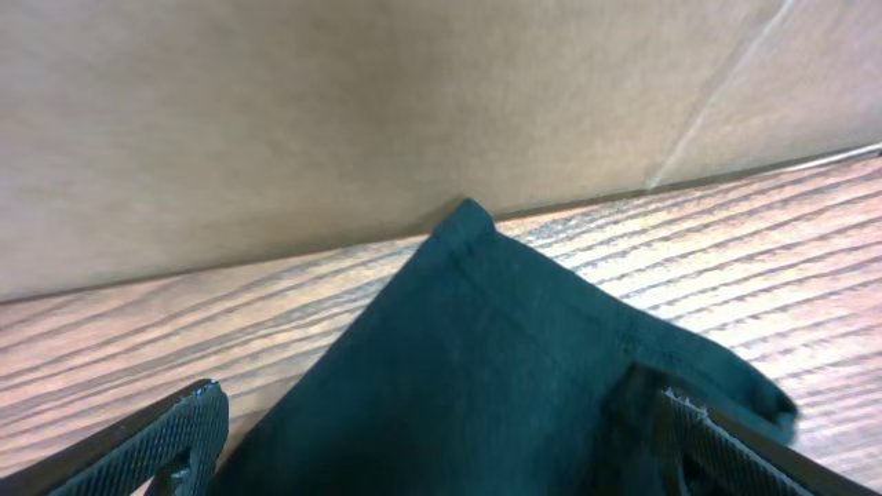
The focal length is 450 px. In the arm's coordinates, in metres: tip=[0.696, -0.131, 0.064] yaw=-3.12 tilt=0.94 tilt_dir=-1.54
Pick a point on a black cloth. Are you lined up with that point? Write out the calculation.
Black cloth: at (483, 386)
Going straight down, the gripper lands at: (441, 434)
Error right in the image ≈ 0.013 m
Error up in the image ≈ 0.016 m
Image right, in the arm's axes = (cos(yaw), sin(yaw)) = (cos(-3.12), sin(-3.12)) = (-1.000, -0.022)
Image up, in the arm's axes = (-sin(yaw), cos(yaw)) = (0.022, -1.000)
Move = error right × image right + error up × image up = 0.013 × (-1.000, -0.022) + 0.016 × (0.022, -1.000) = (-0.013, -0.016) m
New position = tip + move = (0.696, -0.131) + (-0.013, -0.016) = (0.683, -0.147) m
Length of the move = √((-0.013)² + (-0.016)²) = 0.021 m
Lined up (within 0.02 m)? 0.021 ≥ 0.02, so no
